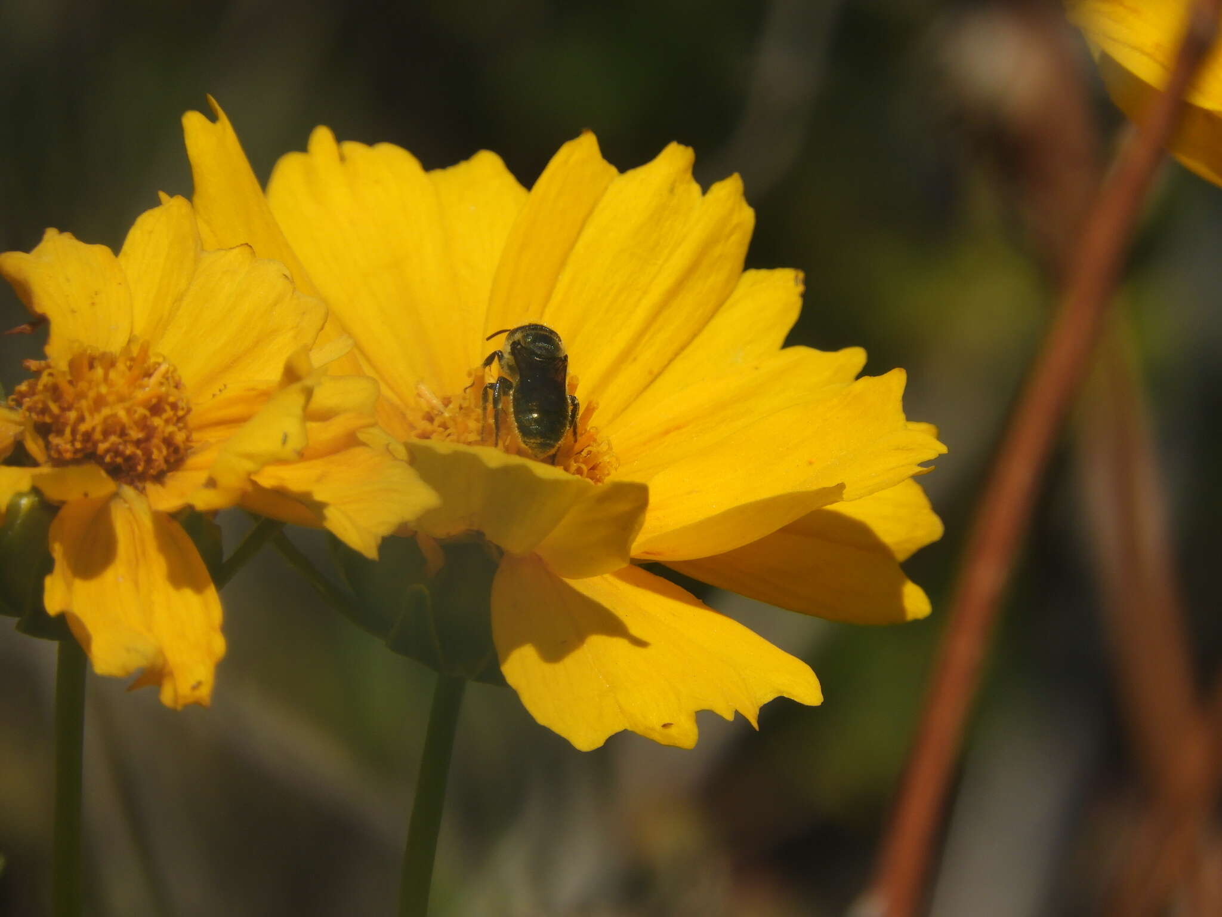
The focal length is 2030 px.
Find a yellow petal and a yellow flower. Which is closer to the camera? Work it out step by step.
Yellow petal: at (629, 657), depth ≈ 10.6 cm
Yellow flower: at (648, 393), depth ≈ 13.2 cm
Compare the depths: 10.6 < 13.2
Answer: yellow petal
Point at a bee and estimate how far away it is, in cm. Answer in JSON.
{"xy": [533, 389], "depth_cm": 12.1}
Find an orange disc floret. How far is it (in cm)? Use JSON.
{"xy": [480, 429], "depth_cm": 12.8}
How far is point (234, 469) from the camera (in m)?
0.09
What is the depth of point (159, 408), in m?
0.10
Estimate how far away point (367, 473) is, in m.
0.09
